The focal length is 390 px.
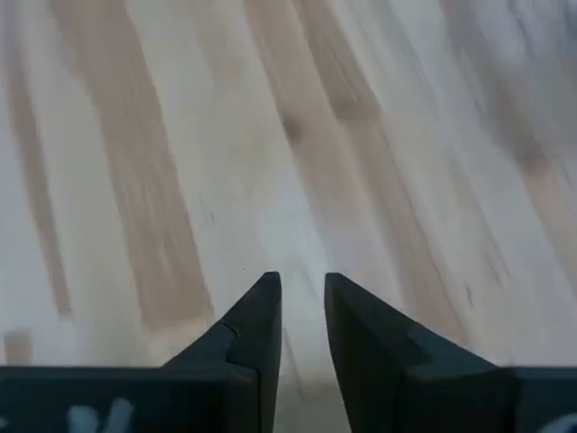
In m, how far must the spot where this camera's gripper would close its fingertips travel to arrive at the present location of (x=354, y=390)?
0.032

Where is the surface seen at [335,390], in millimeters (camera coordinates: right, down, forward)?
(32, 117, 263)

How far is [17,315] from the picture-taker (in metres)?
0.244

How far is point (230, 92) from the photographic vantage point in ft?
1.009

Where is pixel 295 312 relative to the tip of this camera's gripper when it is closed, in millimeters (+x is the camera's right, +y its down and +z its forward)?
(0, 47, 162)

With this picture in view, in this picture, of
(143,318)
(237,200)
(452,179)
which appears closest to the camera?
(143,318)

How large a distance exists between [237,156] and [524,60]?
271 millimetres

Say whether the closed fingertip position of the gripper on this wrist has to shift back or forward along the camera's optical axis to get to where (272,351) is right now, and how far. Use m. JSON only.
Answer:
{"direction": "back", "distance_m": 0.035}

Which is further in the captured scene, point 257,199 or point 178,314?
point 257,199

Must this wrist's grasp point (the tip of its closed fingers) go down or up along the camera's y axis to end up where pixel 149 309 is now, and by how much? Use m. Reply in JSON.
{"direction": "down", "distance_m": 0.043}

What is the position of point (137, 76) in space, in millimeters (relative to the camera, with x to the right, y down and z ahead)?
(-118, -110, 299)

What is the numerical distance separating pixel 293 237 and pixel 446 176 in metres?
0.133

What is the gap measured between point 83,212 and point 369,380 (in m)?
0.253

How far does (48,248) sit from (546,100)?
1.363 ft

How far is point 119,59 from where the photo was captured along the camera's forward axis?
11.86 inches

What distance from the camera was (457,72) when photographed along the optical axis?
34.3 cm

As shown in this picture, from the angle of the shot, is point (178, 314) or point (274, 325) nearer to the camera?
point (274, 325)

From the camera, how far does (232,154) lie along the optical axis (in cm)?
29.5

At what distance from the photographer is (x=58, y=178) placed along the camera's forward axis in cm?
27.0

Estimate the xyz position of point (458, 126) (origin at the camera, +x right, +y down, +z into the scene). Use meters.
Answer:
(0.140, -0.074, 0.329)

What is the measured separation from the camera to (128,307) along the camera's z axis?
256 mm

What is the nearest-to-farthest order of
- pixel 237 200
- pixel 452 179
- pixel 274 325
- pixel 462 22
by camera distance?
pixel 274 325
pixel 237 200
pixel 452 179
pixel 462 22

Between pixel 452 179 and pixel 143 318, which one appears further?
pixel 452 179

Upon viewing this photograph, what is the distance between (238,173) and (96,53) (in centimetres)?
15.0

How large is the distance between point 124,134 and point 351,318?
25.9 cm

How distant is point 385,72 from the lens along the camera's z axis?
33.3cm

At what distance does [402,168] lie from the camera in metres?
0.312
